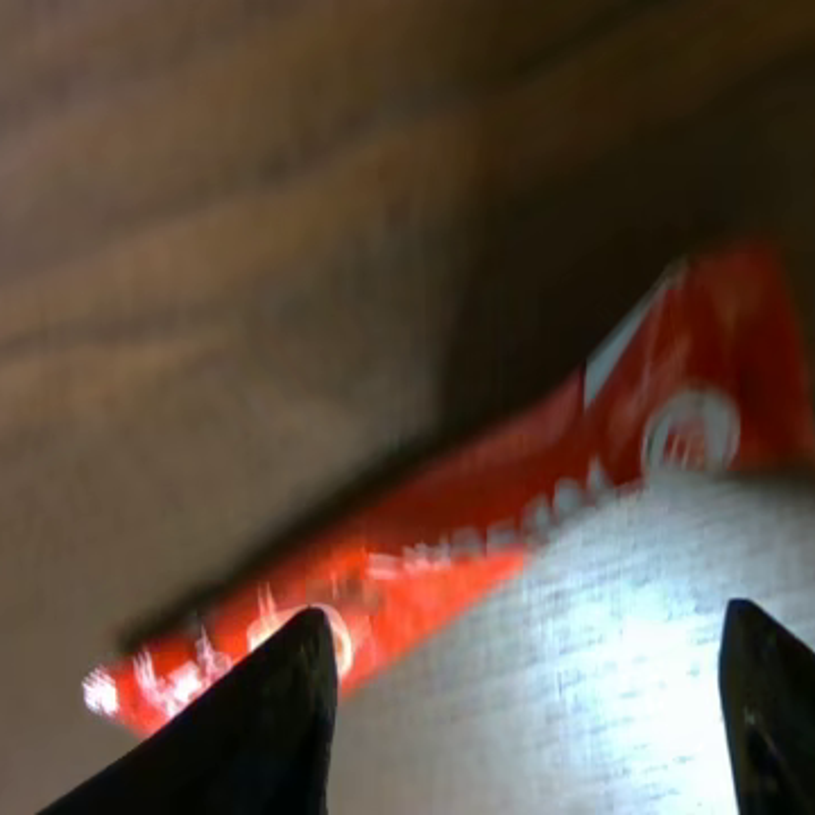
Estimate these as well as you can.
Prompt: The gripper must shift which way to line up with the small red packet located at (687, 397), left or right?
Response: right

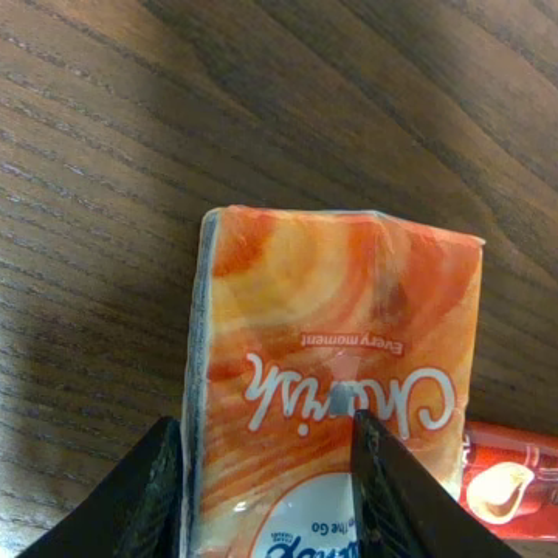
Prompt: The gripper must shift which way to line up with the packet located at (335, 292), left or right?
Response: right

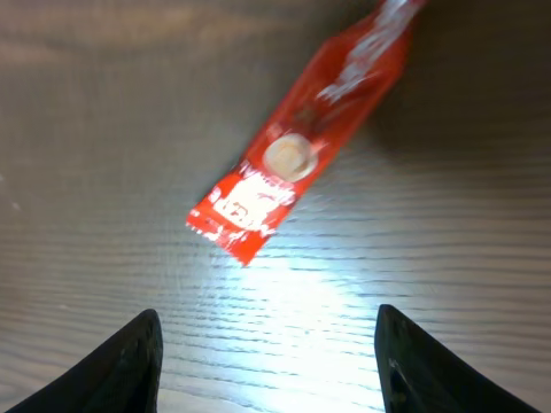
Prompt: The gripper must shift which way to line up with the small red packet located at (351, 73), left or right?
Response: right

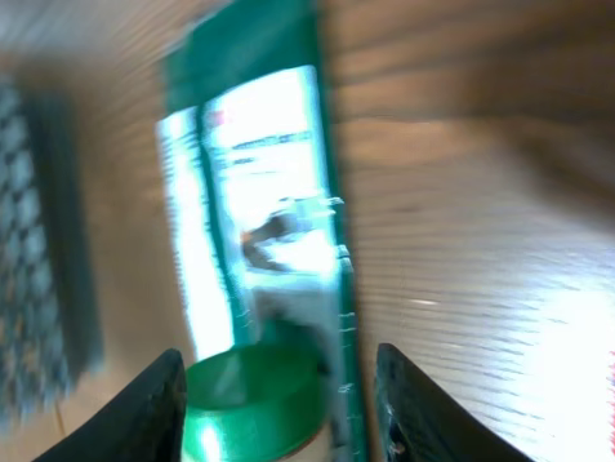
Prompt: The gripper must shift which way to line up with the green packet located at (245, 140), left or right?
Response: left

